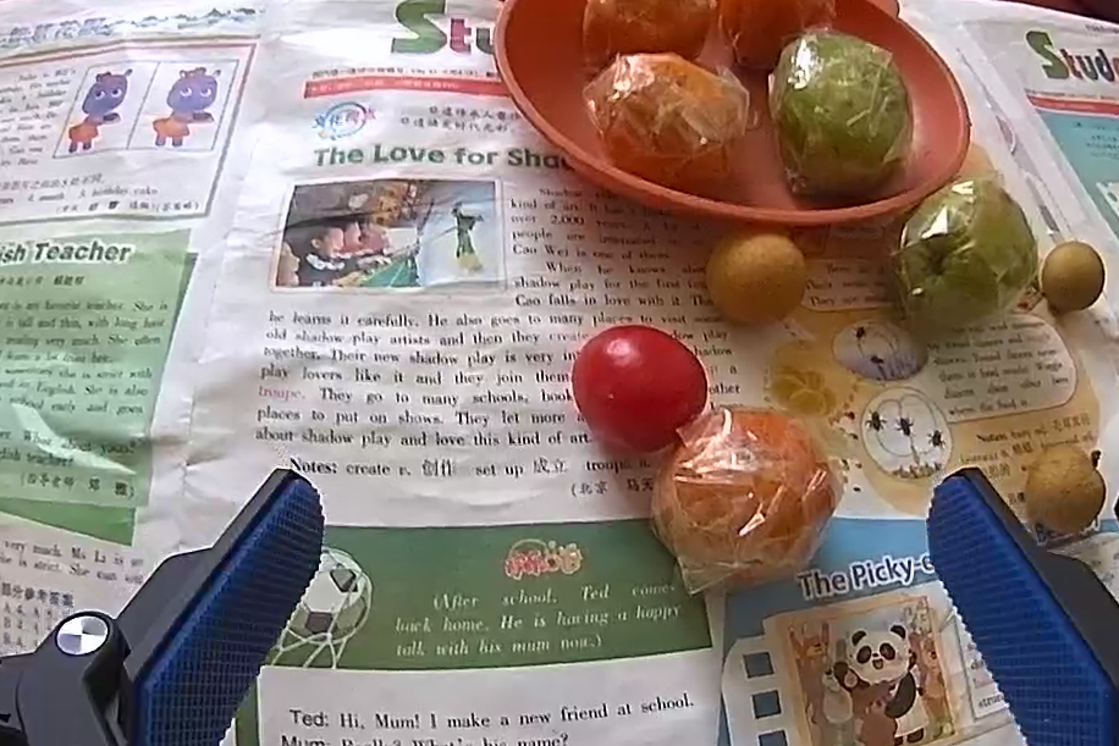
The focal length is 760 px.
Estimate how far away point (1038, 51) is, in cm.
31.7
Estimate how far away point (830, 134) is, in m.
0.207
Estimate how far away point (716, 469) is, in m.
0.145
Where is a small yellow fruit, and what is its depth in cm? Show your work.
Location: (754, 276)
Edges: (706, 278), (806, 278)
Size in the image = 806 - 706 = 100 px
True size ≈ 2.6 cm
Distance = focal length × true size / size in the image = 760 × 2.6 / 100 = 19.8 cm
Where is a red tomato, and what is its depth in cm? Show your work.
Location: (638, 381)
Edges: (595, 435), (675, 338)
Size in the image = √((675 - 595)² + (435 - 338)²) = 126 px
True size ≈ 2.8 cm
Distance = focal length × true size / size in the image = 760 × 2.8 / 126 = 16.9 cm
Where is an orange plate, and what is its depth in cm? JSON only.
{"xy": [536, 39], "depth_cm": 22.8}
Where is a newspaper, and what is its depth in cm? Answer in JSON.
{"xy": [61, 265], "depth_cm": 17.3}
